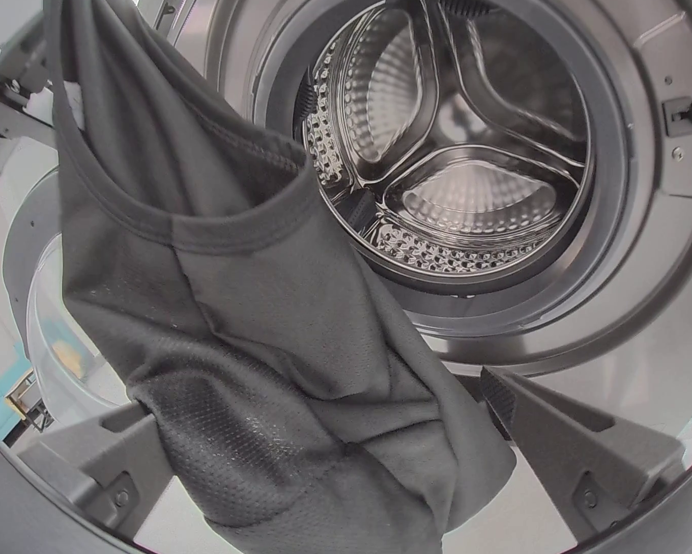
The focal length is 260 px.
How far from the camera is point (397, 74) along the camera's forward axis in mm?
371

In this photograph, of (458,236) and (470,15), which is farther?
(458,236)

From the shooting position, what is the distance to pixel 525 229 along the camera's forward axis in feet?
1.355

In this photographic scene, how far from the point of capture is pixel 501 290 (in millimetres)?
254

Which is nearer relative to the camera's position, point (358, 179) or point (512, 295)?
point (512, 295)

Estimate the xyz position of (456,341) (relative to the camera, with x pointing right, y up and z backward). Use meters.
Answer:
(0.118, -0.072, -0.273)

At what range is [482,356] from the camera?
262 millimetres

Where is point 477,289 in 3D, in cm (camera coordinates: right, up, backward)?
(14.8, -1.7, -28.3)

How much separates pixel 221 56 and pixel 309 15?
0.386 ft

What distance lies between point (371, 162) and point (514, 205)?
292 millimetres

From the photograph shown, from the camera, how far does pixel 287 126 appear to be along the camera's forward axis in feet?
0.807

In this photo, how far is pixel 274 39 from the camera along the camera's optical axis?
0.500 ft

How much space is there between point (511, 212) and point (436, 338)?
1.000ft

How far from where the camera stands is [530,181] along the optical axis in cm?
37.5

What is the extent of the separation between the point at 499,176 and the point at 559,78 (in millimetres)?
191

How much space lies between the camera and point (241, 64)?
0.188 metres

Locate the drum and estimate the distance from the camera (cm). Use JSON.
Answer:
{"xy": [461, 181], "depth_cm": 44.0}

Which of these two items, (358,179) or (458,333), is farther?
(358,179)
